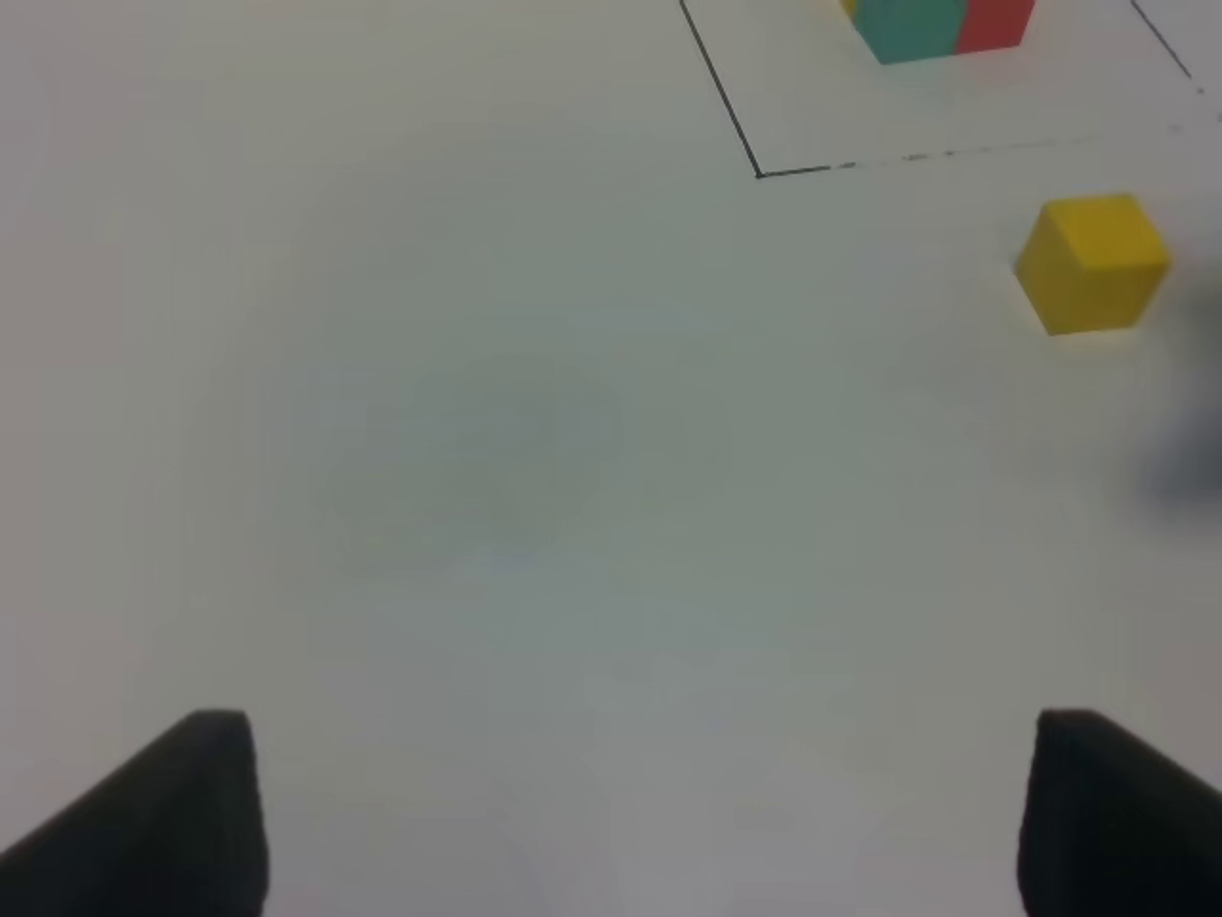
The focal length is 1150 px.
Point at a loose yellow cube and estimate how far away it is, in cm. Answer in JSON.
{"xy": [1089, 260], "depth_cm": 45.9}
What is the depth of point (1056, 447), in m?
0.45
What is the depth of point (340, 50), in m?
0.58
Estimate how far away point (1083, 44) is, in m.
0.61
